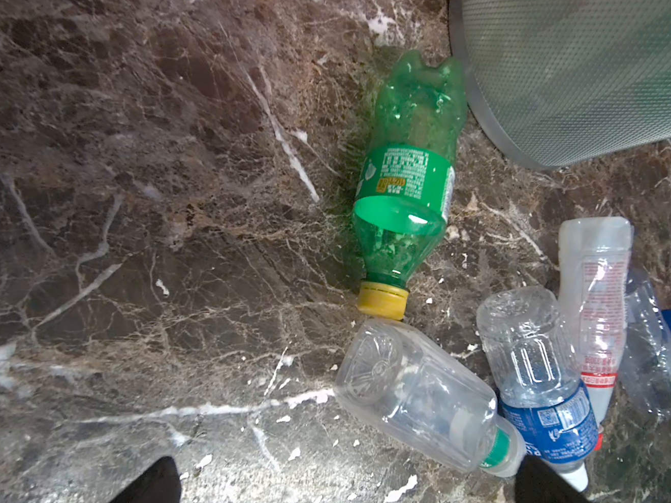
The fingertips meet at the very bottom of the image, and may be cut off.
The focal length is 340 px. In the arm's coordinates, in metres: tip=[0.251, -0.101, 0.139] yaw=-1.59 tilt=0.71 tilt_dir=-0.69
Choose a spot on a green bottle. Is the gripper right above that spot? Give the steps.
Green bottle: pixel (403, 196)
Where the gripper would land: (239, 383)
Error right in the image ≈ 0.077 m
Error up in the image ≈ 0.102 m
Image right, in the arm's axes = (cos(yaw), sin(yaw)) = (cos(-1.59), sin(-1.59)) = (-0.019, -1.000)
Image up, in the arm's axes = (-sin(yaw), cos(yaw)) = (1.000, -0.019)
Move = error right × image right + error up × image up = 0.077 × (-0.019, -1.000) + 0.102 × (1.000, -0.019) = (0.101, -0.079) m
Target = tip + move = (0.251, -0.101) + (0.101, -0.079) = (0.352, -0.180) m
Distance to move = √(0.101² + (-0.079)²) = 0.128 m
Lined up (within 0.02 m)? 0.128 ≥ 0.02, so no
